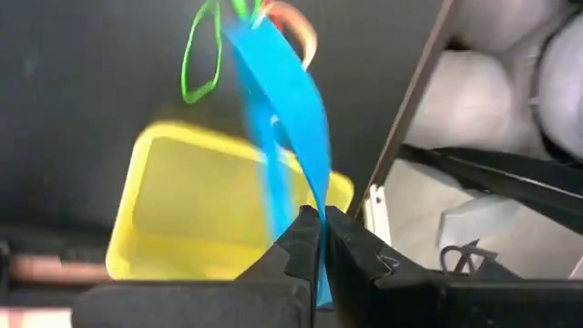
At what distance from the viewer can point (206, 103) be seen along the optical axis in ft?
0.867

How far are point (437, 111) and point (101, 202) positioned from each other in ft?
1.586

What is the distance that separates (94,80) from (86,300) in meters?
0.250

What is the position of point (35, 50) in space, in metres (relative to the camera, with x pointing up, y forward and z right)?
(0.084, 0.211, -0.187)

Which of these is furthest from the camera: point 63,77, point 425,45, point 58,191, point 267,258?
point 425,45

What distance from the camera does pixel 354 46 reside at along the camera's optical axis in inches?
11.50

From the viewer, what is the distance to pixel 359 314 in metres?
0.062

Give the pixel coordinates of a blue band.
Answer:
[284,108]

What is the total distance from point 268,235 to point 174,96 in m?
0.178

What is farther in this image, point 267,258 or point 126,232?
point 126,232

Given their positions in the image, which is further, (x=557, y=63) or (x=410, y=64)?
(x=557, y=63)

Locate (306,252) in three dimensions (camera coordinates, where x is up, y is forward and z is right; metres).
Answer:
(-0.020, 0.069, 0.003)

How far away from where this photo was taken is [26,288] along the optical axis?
0.833ft

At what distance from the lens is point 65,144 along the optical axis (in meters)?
0.238

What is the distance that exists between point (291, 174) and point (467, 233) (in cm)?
47.7

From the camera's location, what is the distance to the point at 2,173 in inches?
9.10

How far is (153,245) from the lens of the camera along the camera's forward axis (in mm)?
278

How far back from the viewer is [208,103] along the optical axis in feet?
0.868
